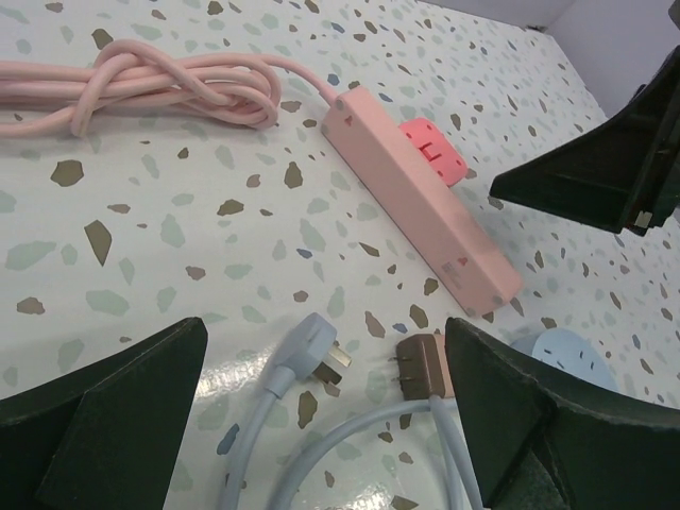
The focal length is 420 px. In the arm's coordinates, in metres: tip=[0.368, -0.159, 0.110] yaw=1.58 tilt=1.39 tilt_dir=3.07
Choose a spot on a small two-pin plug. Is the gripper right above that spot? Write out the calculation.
Small two-pin plug: at (308, 351)
Spot straight below the gripper: (251, 386)
Offset right in the picture: about 0.023 m
Offset up in the picture: about 0.016 m
Picture right, in the arm's axes = (cos(yaw), sin(yaw)) = (cos(1.58), sin(1.58)) = (-0.009, 1.000)
Picture up, in the arm's axes = (-sin(yaw), cos(yaw)) = (-1.000, -0.009)
Move = offset right * picture right + offset up * picture up = 0.023 * (-0.009, 1.000) + 0.016 * (-1.000, -0.009) = (-0.016, 0.023) m
Goal = tip + move = (0.368, -0.159) + (-0.016, 0.023) = (0.352, -0.136) m
Length of the move = sqrt((-0.016)^2 + 0.023^2) = 0.028 m
Lined up (within 0.02 m)? 0.028 >= 0.02, so no
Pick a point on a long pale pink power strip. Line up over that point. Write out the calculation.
Long pale pink power strip: at (227, 87)
Spot straight below the gripper: (251, 386)
Offset right in the picture: about -0.046 m
Offset up in the picture: about 0.172 m
Picture right, in the arm's axes = (cos(yaw), sin(yaw)) = (cos(1.58), sin(1.58)) = (-0.009, 1.000)
Picture up, in the arm's axes = (-sin(yaw), cos(yaw)) = (-1.000, -0.009)
Move = offset right * picture right + offset up * picture up = -0.046 * (-0.009, 1.000) + 0.172 * (-1.000, -0.009) = (-0.172, -0.048) m
Goal = tip + move = (0.368, -0.159) + (-0.172, -0.048) = (0.196, -0.207) m
Length of the move = sqrt((-0.172)^2 + (-0.048)^2) = 0.179 m
Already lined up (within 0.02 m)? 0.179 >= 0.02, so no
